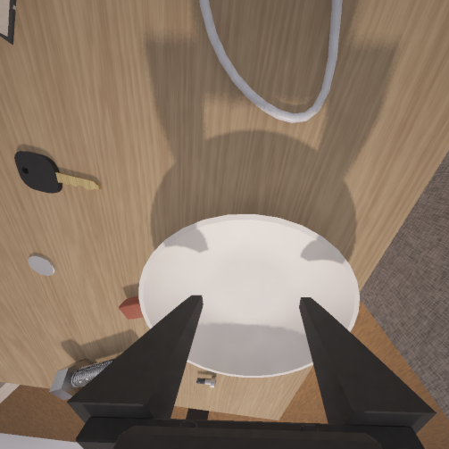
Report the distance the plug lies ahead of the fingertips along the gripper's heading. [meters] Number only.
0.022
Report the distance the bowl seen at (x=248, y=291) lies ahead of the fingertips along the gripper's heading. [meters] Number only.
0.028
Report the distance the bolt seen at (x=207, y=381) lies ahead of the fingertips along the gripper's heading. [meters] Number only.
0.028
Report the distance the bolt seen at (x=76, y=377) lies ahead of the fingertips along the gripper's heading. [meters] Number only.
0.016
Report the distance the key lies ahead of the fingertips along the gripper's heading. [meters] Number only.
0.030
Report the distance the coin lies ahead of the fingertips along the gripper's heading. [meters] Number only.
0.033
